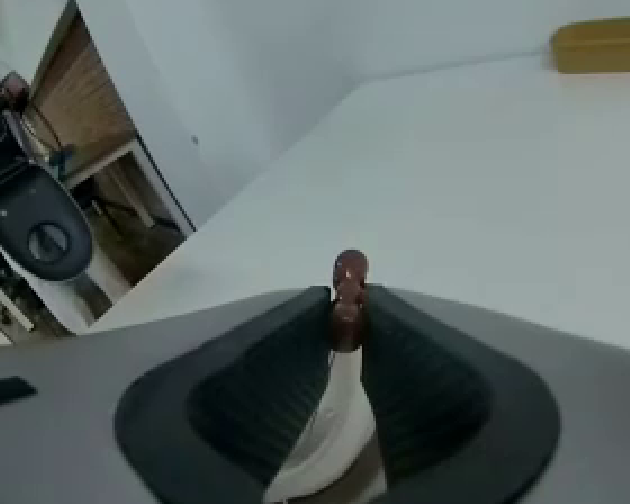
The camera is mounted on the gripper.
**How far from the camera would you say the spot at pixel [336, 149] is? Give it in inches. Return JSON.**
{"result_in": 19.0}

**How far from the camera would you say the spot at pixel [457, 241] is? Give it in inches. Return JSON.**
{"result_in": 10.8}

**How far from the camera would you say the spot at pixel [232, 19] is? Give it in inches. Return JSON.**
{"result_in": 29.9}

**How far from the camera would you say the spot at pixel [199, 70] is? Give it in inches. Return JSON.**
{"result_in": 34.7}

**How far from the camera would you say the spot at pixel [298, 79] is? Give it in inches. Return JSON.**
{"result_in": 31.0}

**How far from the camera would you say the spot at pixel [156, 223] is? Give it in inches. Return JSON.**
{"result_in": 101.3}

